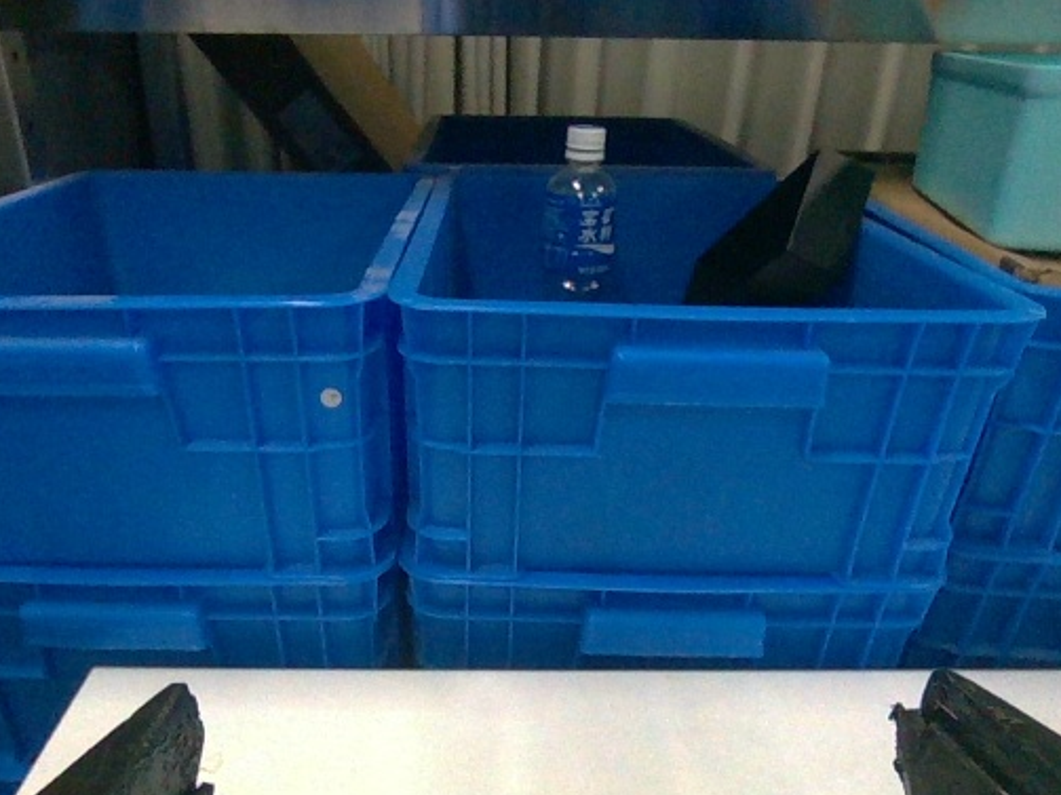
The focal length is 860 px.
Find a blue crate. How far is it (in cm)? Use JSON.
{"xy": [650, 435], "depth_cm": 43.3}
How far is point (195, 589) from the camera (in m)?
0.475
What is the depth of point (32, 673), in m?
0.513
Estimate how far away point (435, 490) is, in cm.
45.6
